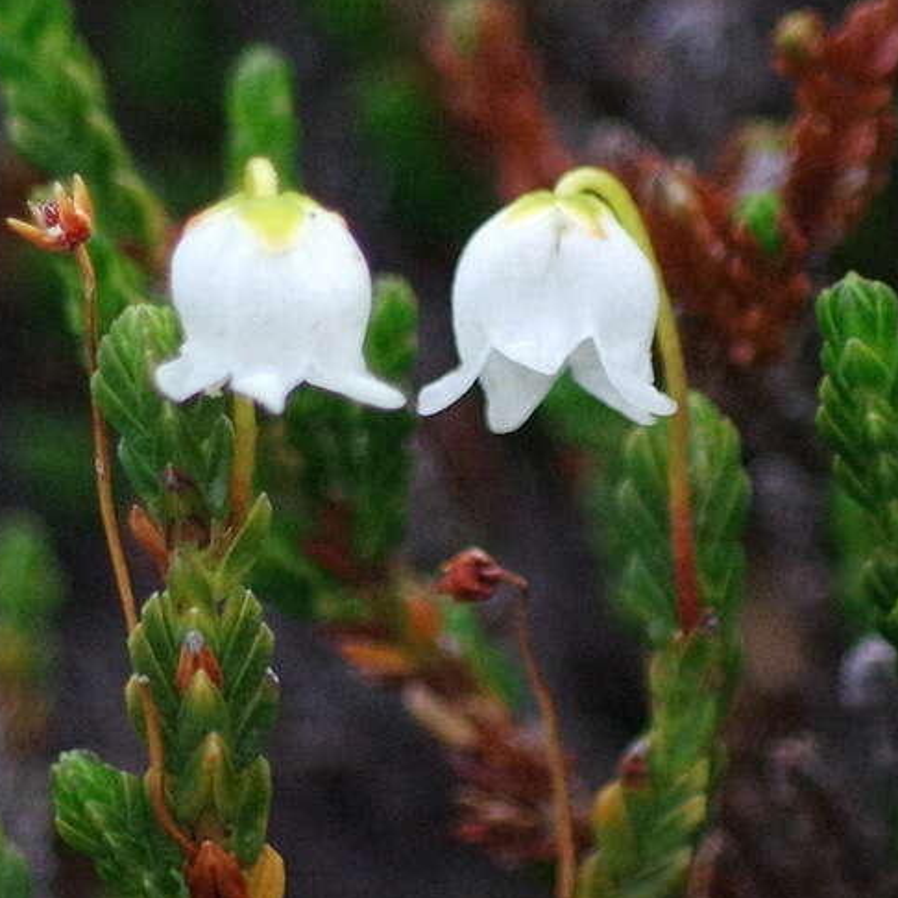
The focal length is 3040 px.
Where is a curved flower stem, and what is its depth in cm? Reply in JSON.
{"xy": [119, 549], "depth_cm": 9.6}
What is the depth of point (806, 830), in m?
0.115
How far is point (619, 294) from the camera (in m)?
0.094
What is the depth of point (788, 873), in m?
0.116
